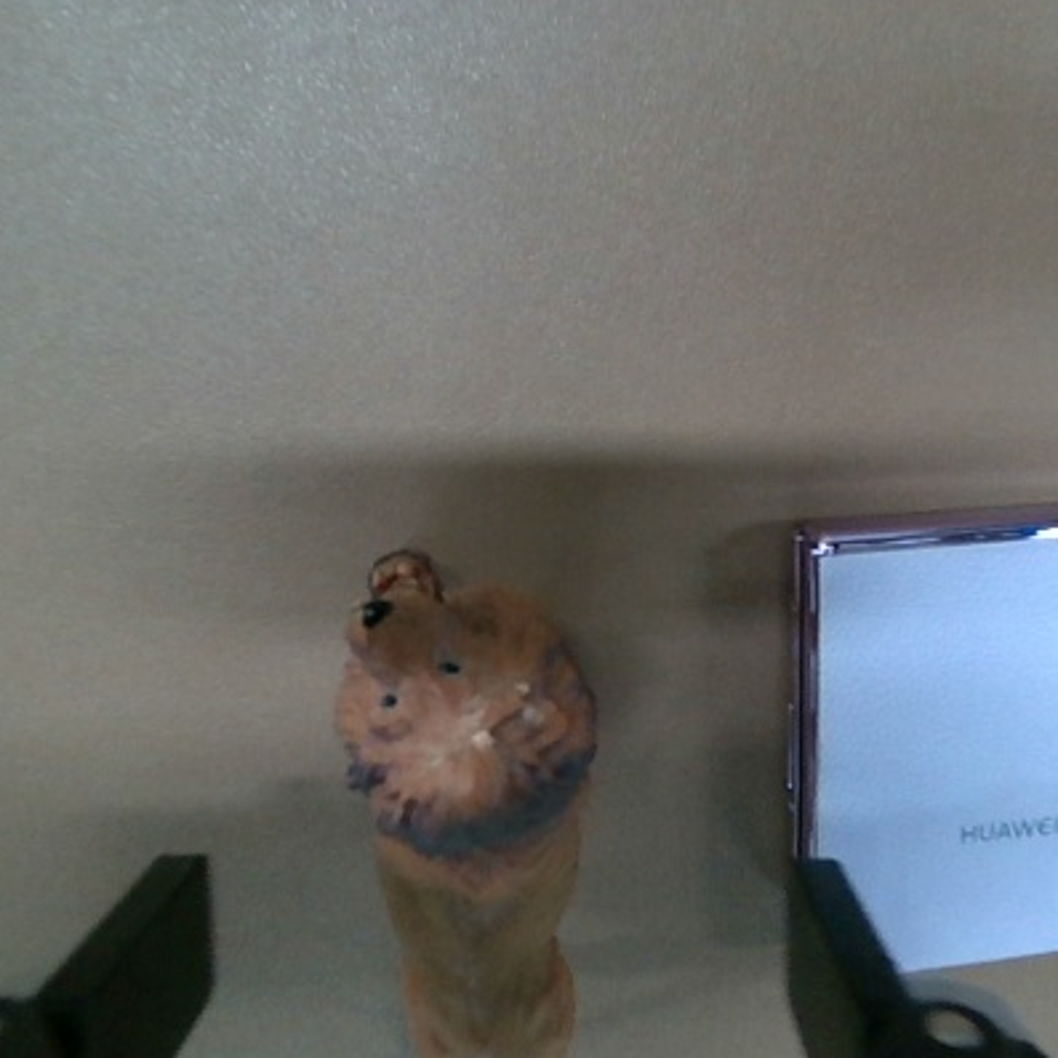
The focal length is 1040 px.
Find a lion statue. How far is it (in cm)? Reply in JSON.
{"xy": [462, 856], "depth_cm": 15.5}
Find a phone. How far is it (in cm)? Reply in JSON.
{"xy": [1000, 736], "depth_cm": 19.1}
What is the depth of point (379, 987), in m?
0.203
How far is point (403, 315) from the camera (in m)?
0.177
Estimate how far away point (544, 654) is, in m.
0.167
